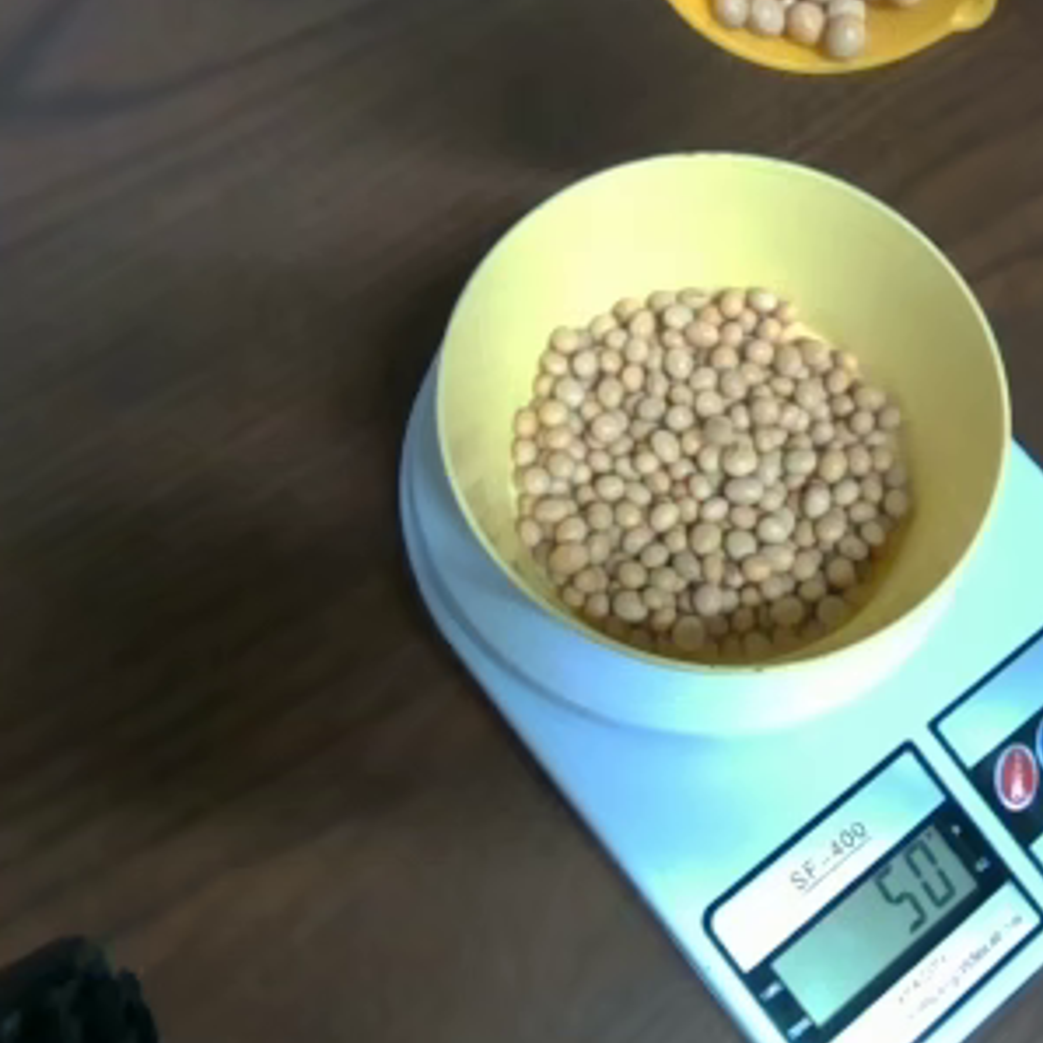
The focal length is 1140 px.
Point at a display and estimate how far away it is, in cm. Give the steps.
Pixel: (922, 883)
Opposite edges: (795, 995), (954, 853)
Apparent size = sqrt((954 - 795)**2 + (995 - 853)**2) = 213 px
Actual size ~ 5.1 cm
Distance = focal length * actual size / apparent size = 1140 * 5.1 / 213 = 27.3 cm
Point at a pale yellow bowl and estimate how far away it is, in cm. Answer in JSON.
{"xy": [670, 222], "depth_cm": 26.6}
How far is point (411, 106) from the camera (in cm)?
35.3
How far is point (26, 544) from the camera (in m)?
0.297
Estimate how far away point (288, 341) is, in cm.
32.3
